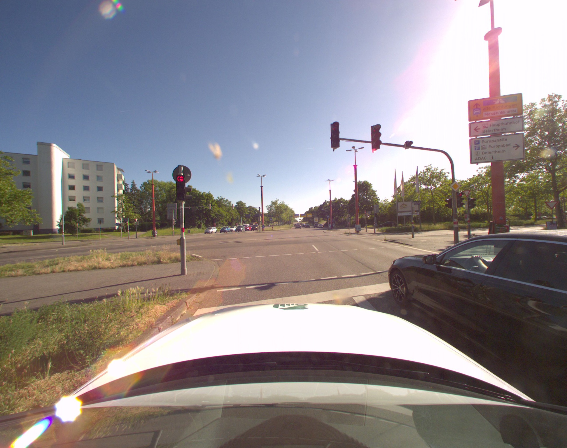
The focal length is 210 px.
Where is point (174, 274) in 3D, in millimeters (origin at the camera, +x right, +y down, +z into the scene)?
(-3708, 1658, 6941)

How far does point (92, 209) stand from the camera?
179 ft

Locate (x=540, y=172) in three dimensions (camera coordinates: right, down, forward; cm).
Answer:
(3137, -609, 2632)

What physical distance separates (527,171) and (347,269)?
28.9 m

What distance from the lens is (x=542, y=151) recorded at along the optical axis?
2161cm

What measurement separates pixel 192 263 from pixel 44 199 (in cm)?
6354

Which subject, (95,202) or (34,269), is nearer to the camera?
(34,269)

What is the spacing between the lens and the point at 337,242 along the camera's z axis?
1660 cm

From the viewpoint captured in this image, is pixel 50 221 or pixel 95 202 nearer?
pixel 50 221

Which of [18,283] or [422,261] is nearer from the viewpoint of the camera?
[422,261]

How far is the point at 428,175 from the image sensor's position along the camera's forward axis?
35949 millimetres

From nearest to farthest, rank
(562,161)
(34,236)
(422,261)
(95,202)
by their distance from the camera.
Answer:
(422,261)
(562,161)
(34,236)
(95,202)

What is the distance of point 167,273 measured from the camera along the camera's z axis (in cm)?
720

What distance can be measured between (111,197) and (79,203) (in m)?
12.3

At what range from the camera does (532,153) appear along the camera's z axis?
72.9ft

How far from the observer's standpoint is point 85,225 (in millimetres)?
53957

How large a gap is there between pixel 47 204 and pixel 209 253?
2412 inches

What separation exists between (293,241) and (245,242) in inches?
163

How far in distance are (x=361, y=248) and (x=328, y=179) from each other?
142ft

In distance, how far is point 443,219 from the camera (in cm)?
7068

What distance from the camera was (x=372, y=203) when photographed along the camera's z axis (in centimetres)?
6212

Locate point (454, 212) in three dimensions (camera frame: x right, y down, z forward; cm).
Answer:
(5006, -307, 6369)

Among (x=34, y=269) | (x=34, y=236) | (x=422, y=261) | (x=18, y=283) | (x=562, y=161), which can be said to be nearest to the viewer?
(x=422, y=261)
